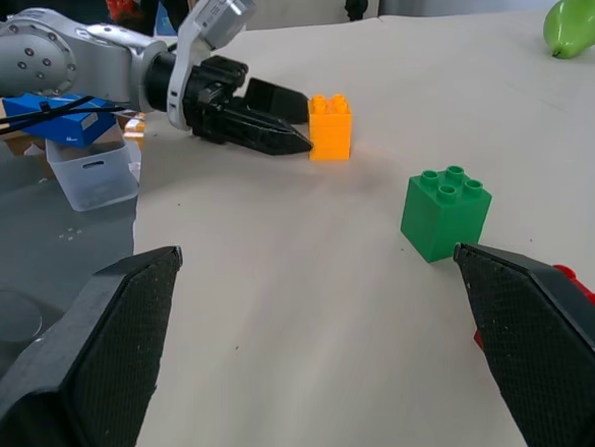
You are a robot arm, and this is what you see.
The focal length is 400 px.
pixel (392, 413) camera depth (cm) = 15.5
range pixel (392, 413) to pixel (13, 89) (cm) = 34.1
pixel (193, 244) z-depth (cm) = 24.1
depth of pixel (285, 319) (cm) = 19.4
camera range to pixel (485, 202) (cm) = 20.5
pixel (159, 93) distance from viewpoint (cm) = 32.6
